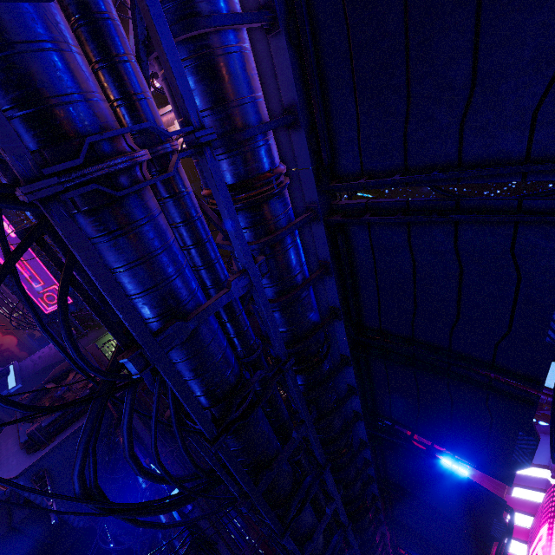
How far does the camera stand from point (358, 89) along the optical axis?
4918 mm

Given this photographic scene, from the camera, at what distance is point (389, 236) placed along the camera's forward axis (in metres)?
6.11

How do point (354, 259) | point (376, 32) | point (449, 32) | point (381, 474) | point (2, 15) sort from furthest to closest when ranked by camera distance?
point (381, 474) → point (354, 259) → point (376, 32) → point (449, 32) → point (2, 15)

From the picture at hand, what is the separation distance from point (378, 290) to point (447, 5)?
207 inches

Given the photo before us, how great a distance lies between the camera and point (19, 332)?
4484 cm

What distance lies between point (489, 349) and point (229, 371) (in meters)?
5.62

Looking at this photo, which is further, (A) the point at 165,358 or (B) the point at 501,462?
(B) the point at 501,462

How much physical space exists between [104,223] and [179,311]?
1.74 metres

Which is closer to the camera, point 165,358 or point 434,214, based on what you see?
point 165,358

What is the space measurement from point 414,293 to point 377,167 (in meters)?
3.03

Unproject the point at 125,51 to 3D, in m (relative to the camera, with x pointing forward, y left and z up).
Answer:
(4.12, 2.26, 3.35)

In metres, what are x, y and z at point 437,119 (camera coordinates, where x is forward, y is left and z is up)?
(4.45, -2.57, 2.54)

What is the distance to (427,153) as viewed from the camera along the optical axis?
15.8 ft

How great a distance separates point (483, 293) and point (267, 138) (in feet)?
17.0

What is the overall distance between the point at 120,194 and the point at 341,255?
4.95 metres

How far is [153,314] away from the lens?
14.7 feet

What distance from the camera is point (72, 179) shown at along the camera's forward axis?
10.7 feet

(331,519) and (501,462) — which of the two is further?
(331,519)

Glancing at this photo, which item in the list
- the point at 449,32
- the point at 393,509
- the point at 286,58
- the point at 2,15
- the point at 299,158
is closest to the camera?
the point at 2,15

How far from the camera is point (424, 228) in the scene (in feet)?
18.2

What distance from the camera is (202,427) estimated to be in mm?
5109

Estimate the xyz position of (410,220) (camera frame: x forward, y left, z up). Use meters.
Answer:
(5.28, -2.53, 1.08)

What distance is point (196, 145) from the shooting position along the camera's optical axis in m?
4.21
